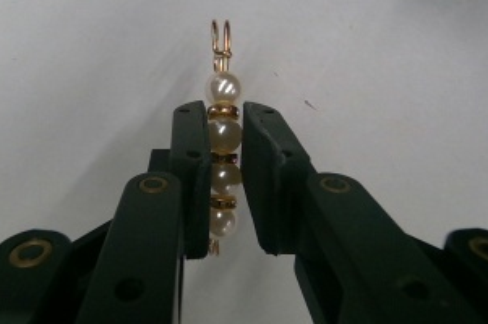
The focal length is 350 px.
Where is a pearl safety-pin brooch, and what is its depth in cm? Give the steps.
Location: (221, 85)
Opposite edges: (222, 47), (226, 235)
Apparent size = √((226 - 222)² + (235 - 47)²) = 188 px
Physical size ≈ 6.2 cm
Distance = focal length · physical size / apparent size = 350 · 6.2 / 188 = 11.5 cm
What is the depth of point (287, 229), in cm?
8.2
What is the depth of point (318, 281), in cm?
7.0
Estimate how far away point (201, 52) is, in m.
0.14
